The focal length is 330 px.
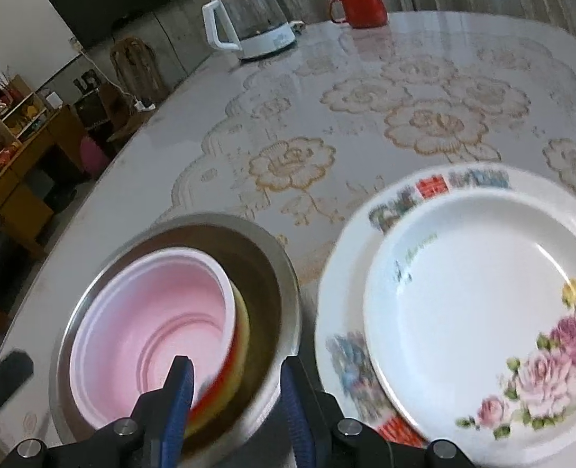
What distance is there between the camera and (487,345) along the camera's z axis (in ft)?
0.452

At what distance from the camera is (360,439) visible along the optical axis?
0.068 metres

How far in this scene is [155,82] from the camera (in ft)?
6.530

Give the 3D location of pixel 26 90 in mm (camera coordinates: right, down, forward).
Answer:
(-2334, -1485, 2098)

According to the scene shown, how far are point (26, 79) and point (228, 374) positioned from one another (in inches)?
133.70

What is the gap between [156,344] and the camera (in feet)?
0.640

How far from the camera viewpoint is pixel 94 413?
133 millimetres

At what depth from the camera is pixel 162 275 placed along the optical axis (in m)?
0.192

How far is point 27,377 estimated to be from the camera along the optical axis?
12.4 centimetres

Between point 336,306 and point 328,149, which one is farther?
point 328,149

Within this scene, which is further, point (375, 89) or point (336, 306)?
point (375, 89)

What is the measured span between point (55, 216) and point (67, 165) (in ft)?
1.592

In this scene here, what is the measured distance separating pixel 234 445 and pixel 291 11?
1.964 metres

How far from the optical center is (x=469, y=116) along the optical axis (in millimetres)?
291

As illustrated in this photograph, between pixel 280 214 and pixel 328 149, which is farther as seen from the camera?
pixel 328 149

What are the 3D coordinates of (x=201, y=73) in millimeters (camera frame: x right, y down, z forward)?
(-185, -381, 677)

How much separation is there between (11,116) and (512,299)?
3381mm

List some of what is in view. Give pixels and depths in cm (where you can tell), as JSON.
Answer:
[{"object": "red mug", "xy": [360, 7]}, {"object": "nested pink bowl", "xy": [159, 316], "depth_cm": 19.9}, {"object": "larger patterned plate", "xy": [349, 359], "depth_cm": 13.7}, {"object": "flowered tablecloth", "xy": [401, 120], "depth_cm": 31.3}, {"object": "steel bowl", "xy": [274, 273], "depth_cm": 16.3}, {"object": "white rose plate", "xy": [492, 333], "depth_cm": 14.1}]
